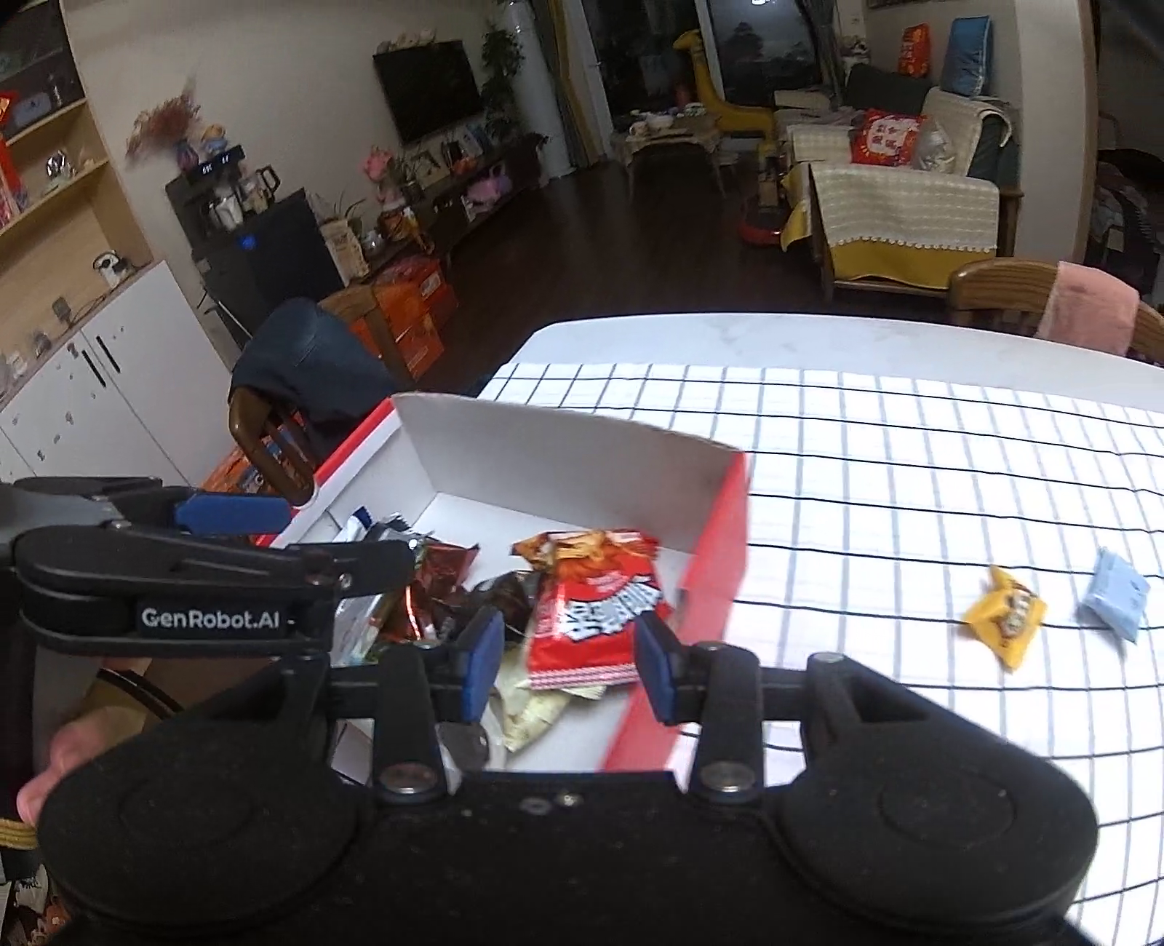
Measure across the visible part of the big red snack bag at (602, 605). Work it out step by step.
True size ≈ 7.5 cm
Edges: (535, 614), (662, 599)
Apparent size = √((662 - 535)² + (614 - 599)²) = 128 px
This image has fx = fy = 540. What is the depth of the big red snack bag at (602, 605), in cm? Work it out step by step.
Depth = focal length · true size / apparent size = 540 · 7.5 / 128 = 31.6 cm
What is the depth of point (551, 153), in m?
3.96
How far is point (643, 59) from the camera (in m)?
3.47
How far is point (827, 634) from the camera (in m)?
0.30
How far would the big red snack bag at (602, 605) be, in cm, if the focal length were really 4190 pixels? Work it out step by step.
Depth = focal length · true size / apparent size = 4190 · 7.5 / 128 = 245.5 cm
